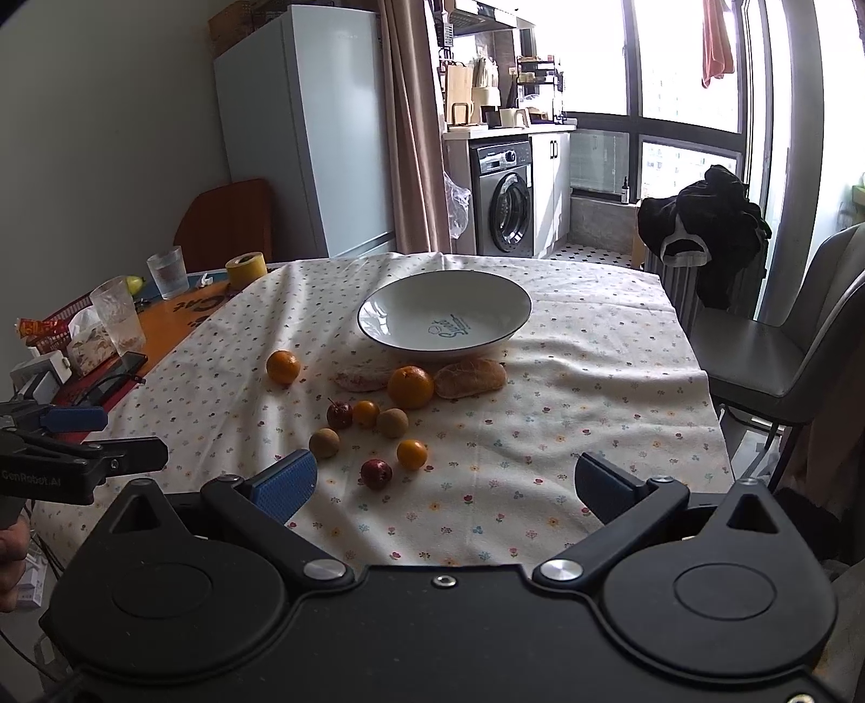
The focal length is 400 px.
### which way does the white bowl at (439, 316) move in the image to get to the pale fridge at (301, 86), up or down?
Up.

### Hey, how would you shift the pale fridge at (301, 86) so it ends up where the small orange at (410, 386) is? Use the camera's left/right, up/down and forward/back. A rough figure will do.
Right by 15 inches, then down by 32 inches, then back by 22 inches.

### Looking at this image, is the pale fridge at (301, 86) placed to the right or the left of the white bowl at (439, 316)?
Left.

